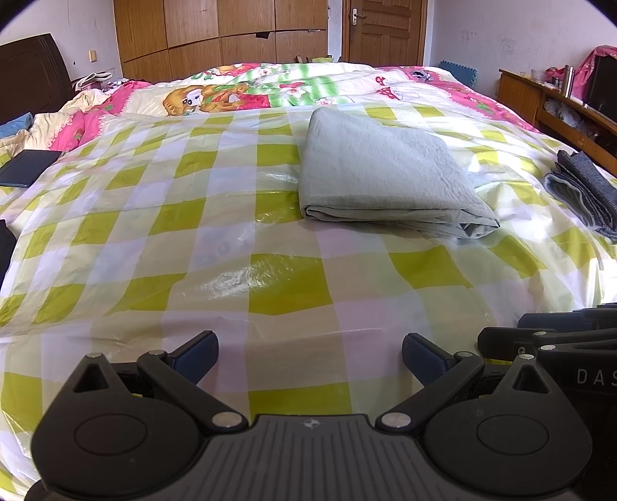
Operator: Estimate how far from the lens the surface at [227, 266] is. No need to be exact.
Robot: 21 cm.
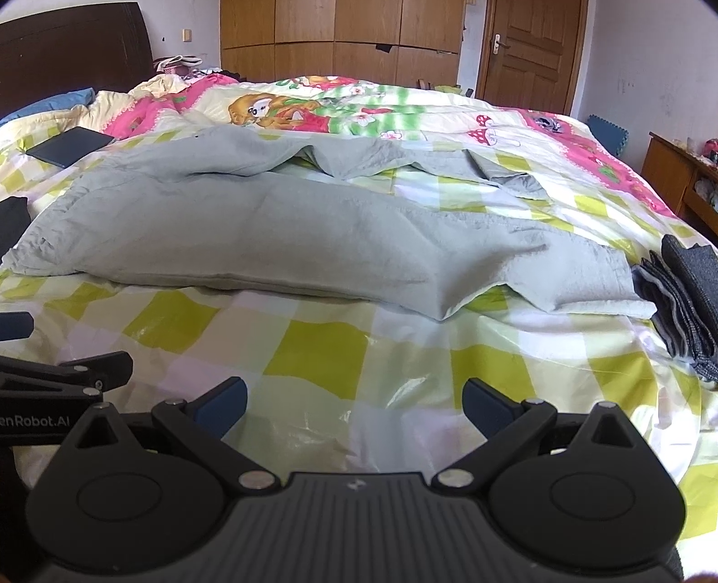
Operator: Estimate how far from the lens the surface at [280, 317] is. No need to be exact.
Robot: 23 cm.
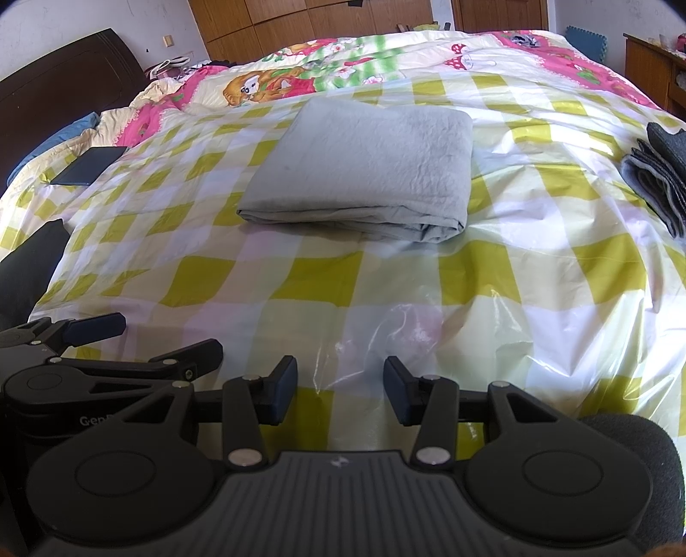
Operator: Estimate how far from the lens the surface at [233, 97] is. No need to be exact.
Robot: 74 cm.
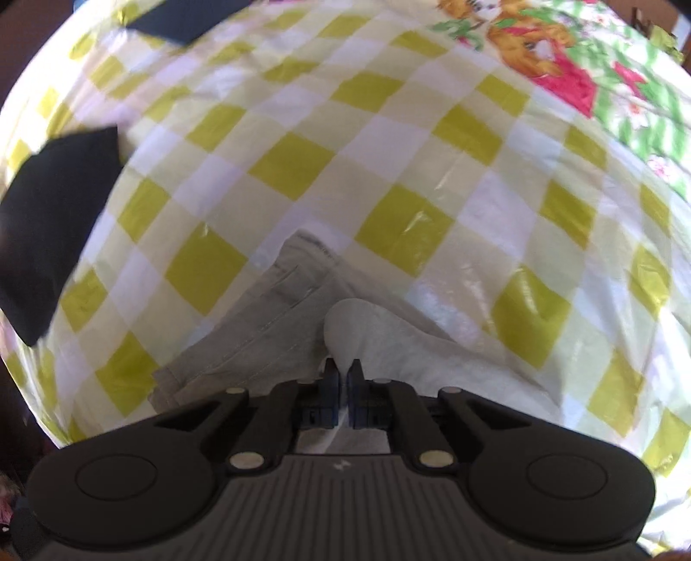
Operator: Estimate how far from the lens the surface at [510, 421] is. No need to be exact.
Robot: 6 cm.
